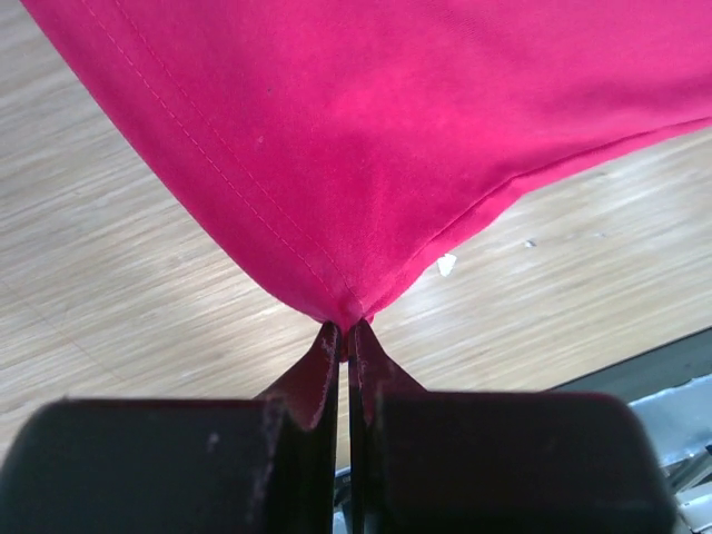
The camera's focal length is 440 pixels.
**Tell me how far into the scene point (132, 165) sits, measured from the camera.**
Approx. 14.3 cm

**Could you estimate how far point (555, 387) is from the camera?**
Approx. 38.9 cm

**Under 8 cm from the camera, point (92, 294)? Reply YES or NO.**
NO

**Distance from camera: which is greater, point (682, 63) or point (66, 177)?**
Point (682, 63)

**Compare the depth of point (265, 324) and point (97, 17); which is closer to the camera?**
Point (97, 17)

